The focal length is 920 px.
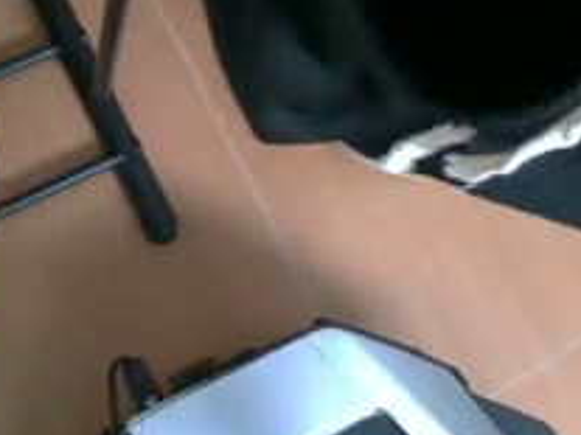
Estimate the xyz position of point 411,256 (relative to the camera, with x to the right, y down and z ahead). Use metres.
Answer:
(0.172, 0.056, 1.333)

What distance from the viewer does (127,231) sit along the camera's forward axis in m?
1.235

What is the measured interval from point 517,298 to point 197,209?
1.607 ft

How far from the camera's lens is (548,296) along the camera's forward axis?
4.509 feet

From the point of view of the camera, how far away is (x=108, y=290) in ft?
3.984

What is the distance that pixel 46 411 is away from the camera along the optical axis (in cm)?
116.7

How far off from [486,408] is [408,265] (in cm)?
32.2

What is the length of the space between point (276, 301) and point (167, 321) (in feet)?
0.499

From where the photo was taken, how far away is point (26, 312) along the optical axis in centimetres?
118.3

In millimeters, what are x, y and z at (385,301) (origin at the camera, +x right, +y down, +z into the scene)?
(133, 118, 1311)

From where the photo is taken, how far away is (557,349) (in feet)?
4.462

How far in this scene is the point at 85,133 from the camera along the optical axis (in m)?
1.228

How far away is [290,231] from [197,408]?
1.250 ft

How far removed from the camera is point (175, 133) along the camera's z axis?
1276 millimetres

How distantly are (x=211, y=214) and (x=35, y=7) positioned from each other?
37.6 cm

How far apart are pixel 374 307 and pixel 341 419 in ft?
1.078

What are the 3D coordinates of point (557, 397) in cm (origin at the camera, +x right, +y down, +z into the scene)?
(38.3, 25.8, 134.6)

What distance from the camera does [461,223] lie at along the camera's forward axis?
1.361 m
